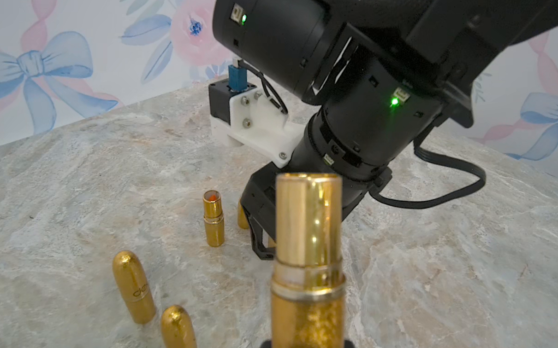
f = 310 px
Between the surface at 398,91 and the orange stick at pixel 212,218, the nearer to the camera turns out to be the surface at 398,91.
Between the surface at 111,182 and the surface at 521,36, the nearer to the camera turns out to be the surface at 521,36.
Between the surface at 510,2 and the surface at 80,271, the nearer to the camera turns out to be the surface at 510,2.
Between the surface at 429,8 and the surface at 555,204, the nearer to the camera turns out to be the surface at 429,8.
